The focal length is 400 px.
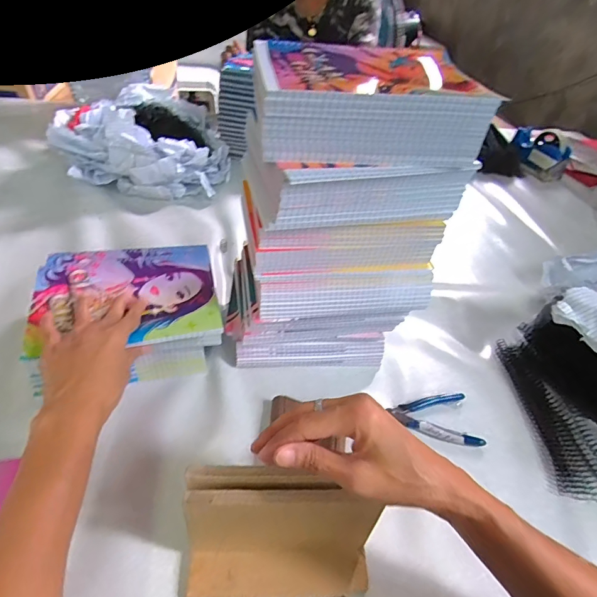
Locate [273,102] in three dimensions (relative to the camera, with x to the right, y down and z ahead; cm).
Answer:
(-2.0, -15.3, 31.0)

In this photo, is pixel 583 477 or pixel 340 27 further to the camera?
pixel 340 27

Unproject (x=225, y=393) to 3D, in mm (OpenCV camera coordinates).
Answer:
(-90, 118, 491)

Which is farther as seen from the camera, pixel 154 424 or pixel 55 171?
pixel 55 171

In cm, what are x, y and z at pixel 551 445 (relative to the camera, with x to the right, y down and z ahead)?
(31.2, 18.2, 48.9)

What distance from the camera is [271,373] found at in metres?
0.53

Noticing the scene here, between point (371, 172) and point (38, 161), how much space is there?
0.86 meters

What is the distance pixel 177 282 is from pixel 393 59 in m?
0.35

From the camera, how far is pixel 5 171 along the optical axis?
84.2 cm

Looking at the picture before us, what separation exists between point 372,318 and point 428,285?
7.8cm

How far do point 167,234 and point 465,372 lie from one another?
56.1 cm

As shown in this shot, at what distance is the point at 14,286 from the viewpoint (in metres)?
0.58

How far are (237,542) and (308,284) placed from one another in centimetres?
25.4

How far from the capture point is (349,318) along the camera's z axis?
479mm

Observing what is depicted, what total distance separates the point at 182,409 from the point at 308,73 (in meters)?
0.38

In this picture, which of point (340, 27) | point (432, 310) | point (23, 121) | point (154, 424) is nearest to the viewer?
point (154, 424)

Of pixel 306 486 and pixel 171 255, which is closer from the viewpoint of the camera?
pixel 306 486

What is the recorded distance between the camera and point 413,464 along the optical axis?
0.26m

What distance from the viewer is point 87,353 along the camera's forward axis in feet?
1.17

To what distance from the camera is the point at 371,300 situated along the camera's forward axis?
453 millimetres

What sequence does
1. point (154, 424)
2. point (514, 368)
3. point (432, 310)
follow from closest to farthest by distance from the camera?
point (154, 424) < point (514, 368) < point (432, 310)

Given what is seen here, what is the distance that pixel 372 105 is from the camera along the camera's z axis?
0.32 meters

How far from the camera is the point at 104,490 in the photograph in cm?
39.1
